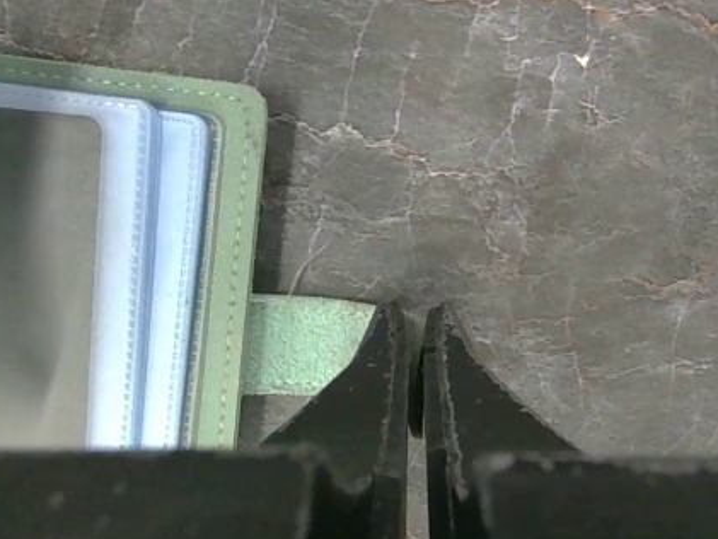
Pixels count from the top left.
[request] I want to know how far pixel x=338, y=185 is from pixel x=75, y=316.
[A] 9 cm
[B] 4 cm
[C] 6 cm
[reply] [C] 6 cm
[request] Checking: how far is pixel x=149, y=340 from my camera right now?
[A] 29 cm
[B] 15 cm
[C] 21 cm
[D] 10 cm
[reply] [B] 15 cm
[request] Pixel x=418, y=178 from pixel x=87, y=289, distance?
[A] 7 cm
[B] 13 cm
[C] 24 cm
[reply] [A] 7 cm
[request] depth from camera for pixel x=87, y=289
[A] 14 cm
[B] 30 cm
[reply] [A] 14 cm
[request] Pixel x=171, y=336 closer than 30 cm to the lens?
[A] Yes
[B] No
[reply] [A] Yes
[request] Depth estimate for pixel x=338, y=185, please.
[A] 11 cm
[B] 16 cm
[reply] [B] 16 cm
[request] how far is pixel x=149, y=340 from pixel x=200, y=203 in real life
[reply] 3 cm
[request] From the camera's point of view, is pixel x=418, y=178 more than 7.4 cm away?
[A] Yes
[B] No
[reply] [A] Yes
